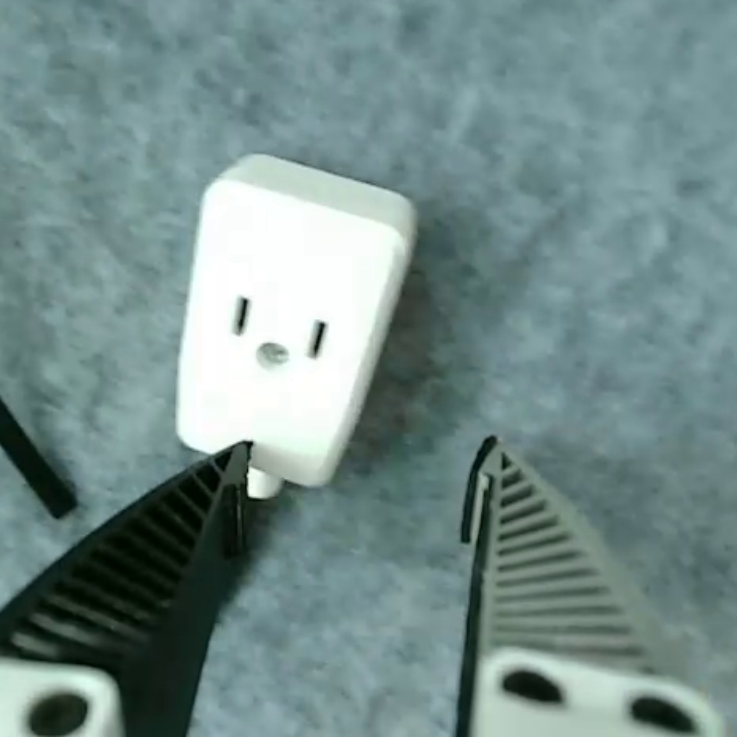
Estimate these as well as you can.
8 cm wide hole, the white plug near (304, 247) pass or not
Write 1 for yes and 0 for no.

1

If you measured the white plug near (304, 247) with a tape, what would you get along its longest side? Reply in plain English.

I'd put the white plug near (304, 247) at 5.0 cm.

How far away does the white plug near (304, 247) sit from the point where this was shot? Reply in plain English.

The white plug near (304, 247) sits about 11.9 cm away.

